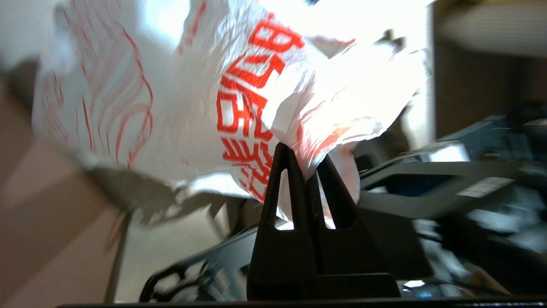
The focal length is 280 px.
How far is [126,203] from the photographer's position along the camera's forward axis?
833mm

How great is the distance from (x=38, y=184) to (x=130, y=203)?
335mm

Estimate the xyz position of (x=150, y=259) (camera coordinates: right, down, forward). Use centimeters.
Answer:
(-39.3, 32.5, 88.9)

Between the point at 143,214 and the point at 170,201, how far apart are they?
8.8 cm

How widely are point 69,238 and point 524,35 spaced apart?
1134 mm

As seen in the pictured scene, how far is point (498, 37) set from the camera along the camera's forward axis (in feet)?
2.420

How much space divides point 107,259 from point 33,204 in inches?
9.10

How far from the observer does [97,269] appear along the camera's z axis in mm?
615

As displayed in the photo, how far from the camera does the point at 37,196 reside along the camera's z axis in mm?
511

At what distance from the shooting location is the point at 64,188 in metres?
0.589

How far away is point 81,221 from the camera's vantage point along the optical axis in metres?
0.616

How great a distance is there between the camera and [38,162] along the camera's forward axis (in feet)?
1.786

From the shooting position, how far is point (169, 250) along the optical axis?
90.2 centimetres

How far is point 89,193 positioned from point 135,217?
19.9 centimetres

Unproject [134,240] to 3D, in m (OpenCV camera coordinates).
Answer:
(-0.428, 0.258, 0.861)

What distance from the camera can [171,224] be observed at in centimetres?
87.8

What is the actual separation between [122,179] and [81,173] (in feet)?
0.461

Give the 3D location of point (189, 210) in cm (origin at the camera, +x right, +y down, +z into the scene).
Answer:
(-26.4, 16.7, 88.1)
